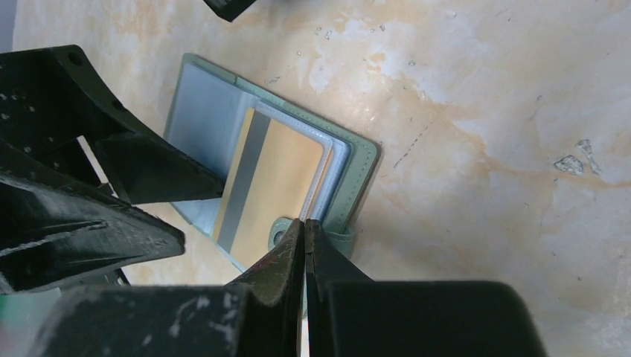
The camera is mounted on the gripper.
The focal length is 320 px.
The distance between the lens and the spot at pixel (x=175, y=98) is 227 mm.
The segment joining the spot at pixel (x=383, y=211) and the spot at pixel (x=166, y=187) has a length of 135 mm.
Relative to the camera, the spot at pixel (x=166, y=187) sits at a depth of 198 mm.
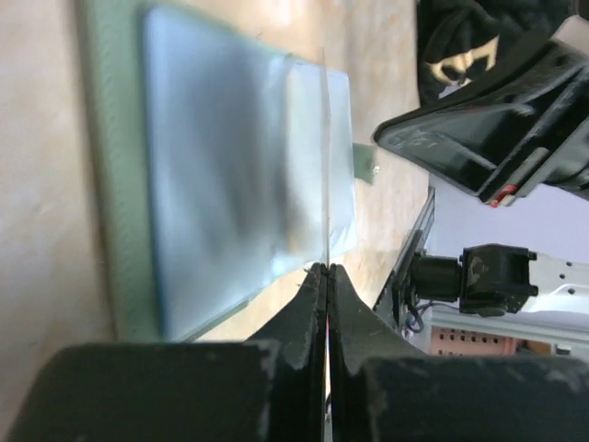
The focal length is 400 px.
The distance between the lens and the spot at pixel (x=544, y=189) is 729 mm.
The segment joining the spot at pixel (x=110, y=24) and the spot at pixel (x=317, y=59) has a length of 139 mm.
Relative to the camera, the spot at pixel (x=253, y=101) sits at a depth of 163 mm.
